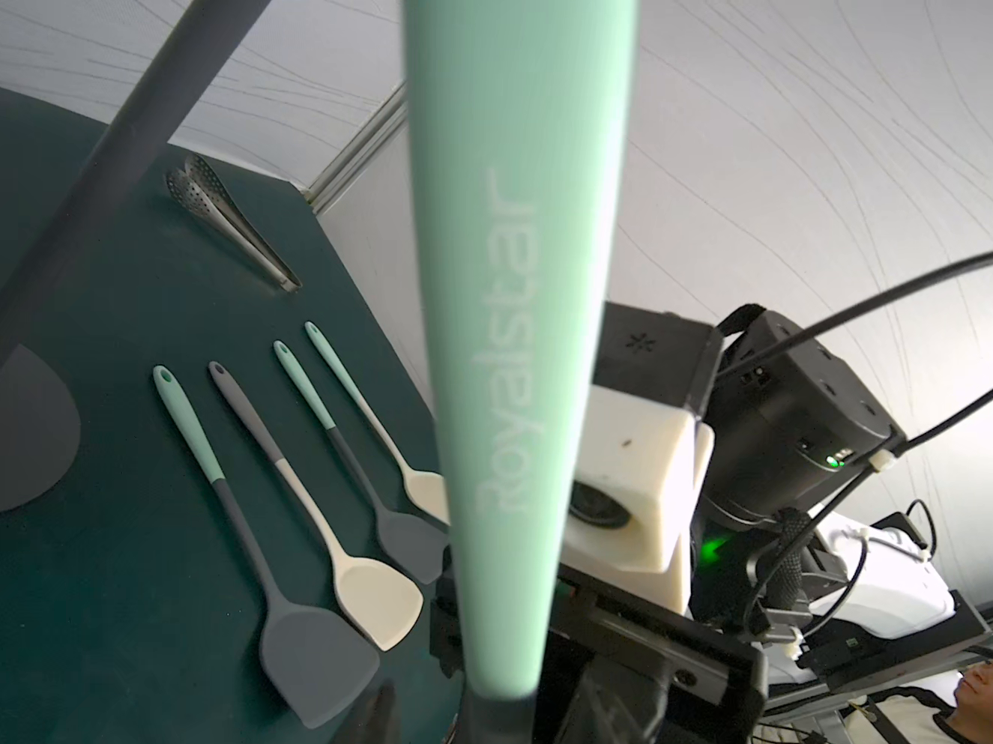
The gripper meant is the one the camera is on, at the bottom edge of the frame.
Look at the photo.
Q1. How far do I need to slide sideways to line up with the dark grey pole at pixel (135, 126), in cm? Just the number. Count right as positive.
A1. -15.2

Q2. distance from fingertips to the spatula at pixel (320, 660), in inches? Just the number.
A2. 14.6

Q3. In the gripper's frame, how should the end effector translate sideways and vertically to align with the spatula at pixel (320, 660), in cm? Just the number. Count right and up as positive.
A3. (-13.9, -25.6)

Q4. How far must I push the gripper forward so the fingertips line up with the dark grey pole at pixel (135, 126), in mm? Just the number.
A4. 187

